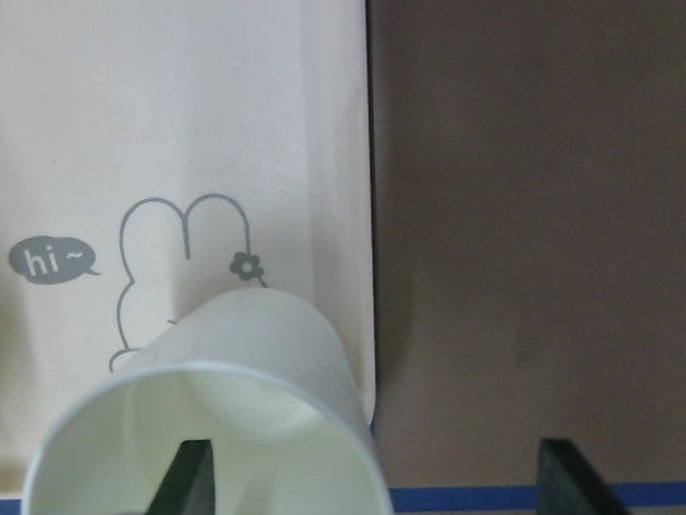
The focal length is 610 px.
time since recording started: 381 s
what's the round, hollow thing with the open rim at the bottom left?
it's a white cup.
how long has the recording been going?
381 s
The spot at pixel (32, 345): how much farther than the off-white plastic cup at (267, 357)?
3.0 inches
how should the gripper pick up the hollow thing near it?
pinch its rim gently, don't squeeze hard
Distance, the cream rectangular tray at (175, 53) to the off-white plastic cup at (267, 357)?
4.0 inches
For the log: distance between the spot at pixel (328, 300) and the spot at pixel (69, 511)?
3.7 inches
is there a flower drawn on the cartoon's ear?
yes, a little grey one
